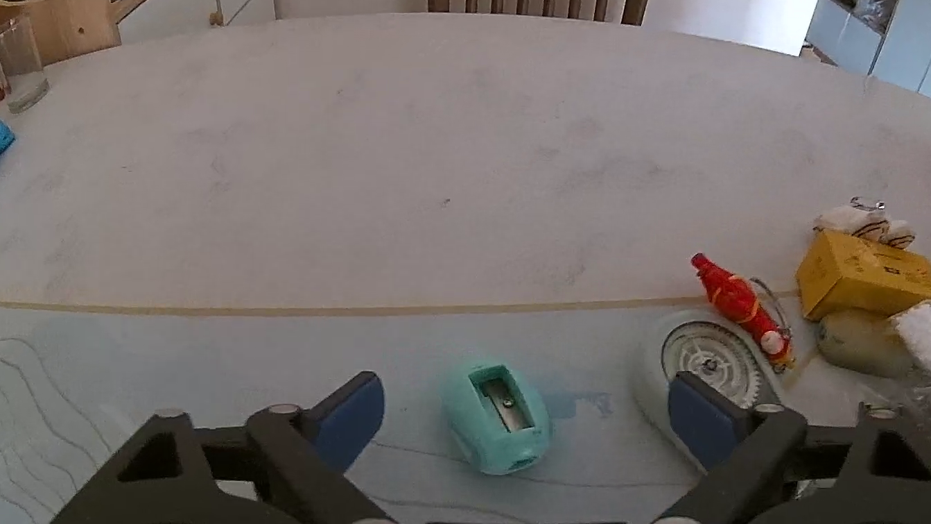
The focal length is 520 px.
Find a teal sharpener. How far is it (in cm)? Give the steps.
Pixel: (498, 417)
Edge pixels: (472, 365), (523, 468)
Apparent size = √((523 − 472)² + (468 − 365)²) = 115 px
True size ≈ 3.5 cm
Depth = focal length × true size / apparent size = 520 × 3.5 / 115 = 15.8 cm
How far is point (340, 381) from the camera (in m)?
0.169
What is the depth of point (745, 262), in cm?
23.1
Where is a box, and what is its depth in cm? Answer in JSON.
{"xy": [841, 273], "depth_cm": 18.9}
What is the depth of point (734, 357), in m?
0.174
